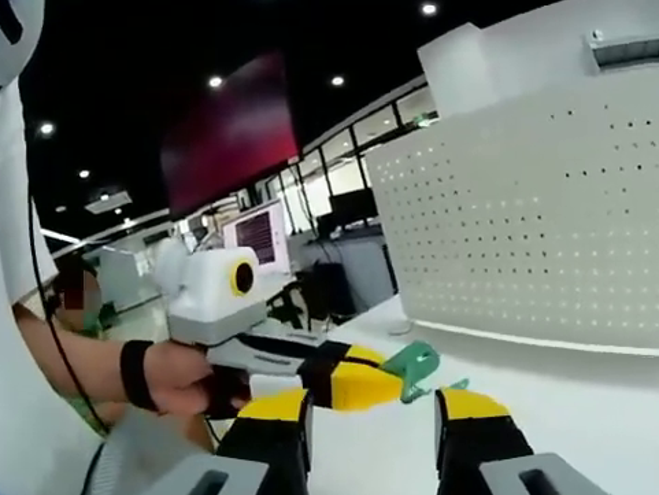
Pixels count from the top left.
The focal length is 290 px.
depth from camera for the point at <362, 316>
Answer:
around 72 cm
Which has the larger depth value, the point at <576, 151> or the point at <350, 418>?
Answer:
the point at <350, 418>
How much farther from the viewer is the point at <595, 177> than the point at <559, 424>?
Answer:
around 3 cm
